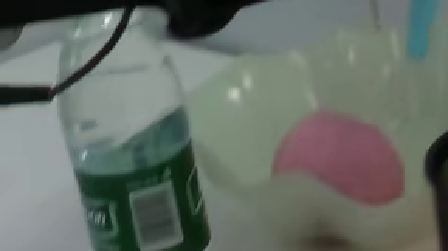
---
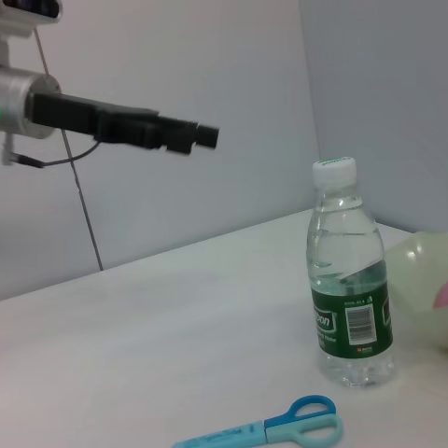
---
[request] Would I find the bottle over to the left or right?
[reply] right
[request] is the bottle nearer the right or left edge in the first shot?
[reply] left
